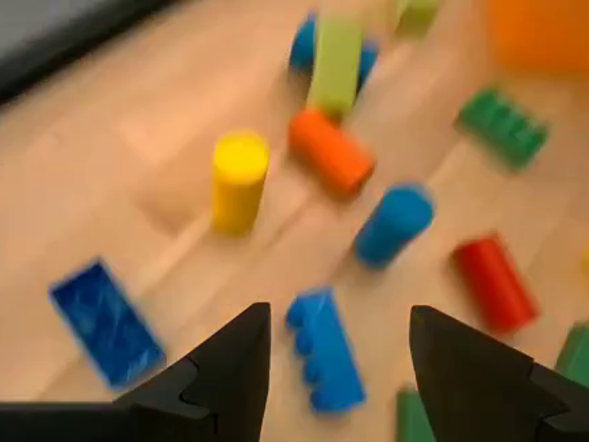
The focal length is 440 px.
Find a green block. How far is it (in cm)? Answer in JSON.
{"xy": [585, 359], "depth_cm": 27.0}
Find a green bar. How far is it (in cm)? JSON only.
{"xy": [337, 31], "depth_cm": 29.0}
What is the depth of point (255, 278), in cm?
27.3
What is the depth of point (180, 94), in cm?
31.6
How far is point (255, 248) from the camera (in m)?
0.280
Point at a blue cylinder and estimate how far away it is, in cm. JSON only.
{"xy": [401, 216], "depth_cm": 23.4}
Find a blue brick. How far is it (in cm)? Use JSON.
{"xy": [332, 378], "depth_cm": 22.7}
